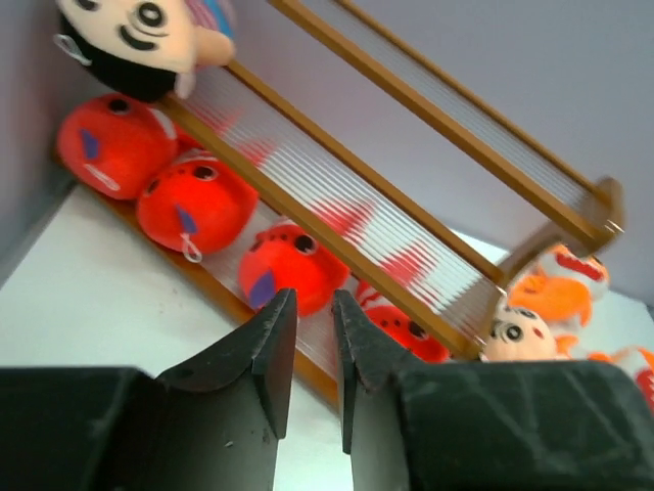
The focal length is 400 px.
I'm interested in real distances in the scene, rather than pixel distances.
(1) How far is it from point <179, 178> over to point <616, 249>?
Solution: About 81.8cm.
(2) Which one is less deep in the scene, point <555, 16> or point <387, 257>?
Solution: Point <387, 257>.
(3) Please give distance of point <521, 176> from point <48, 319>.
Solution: About 43.4cm.
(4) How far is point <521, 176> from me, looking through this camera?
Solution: About 30.0cm.
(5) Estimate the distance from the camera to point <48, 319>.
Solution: About 37.4cm.
